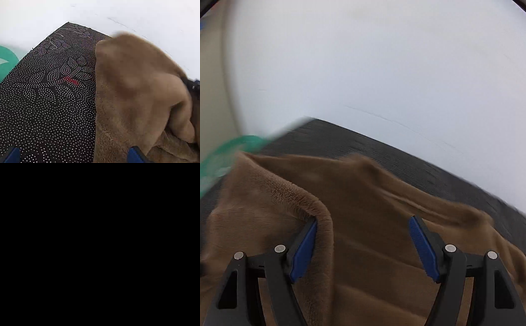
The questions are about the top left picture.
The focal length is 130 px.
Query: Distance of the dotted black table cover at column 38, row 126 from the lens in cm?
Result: 11.7 cm
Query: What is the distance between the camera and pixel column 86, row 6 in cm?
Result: 34.0 cm
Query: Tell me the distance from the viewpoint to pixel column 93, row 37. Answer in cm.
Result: 34.3 cm
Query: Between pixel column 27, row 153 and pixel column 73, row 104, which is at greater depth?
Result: pixel column 73, row 104
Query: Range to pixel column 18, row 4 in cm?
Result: 31.0 cm
